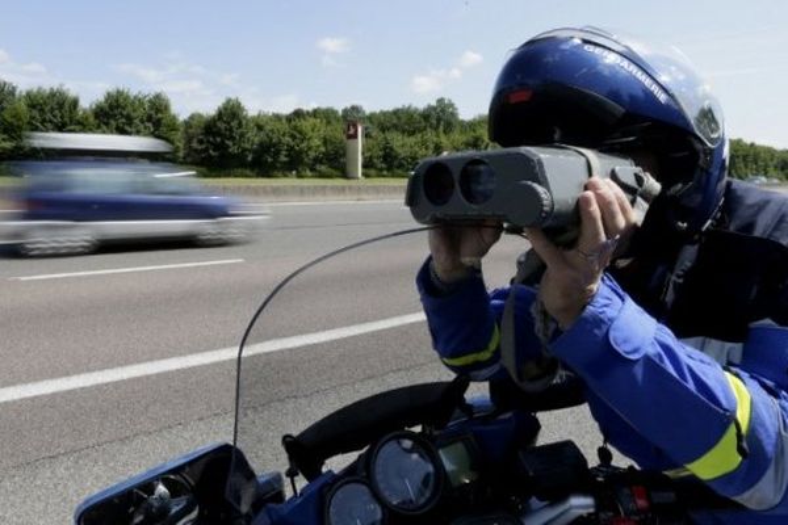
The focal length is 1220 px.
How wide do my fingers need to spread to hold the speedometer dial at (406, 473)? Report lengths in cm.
I'd say 9 cm.
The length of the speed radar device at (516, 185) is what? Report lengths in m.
Roughly 0.25 m.
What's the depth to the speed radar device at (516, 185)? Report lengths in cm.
Maybe 122 cm.
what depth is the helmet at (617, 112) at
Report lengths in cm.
About 149 cm.
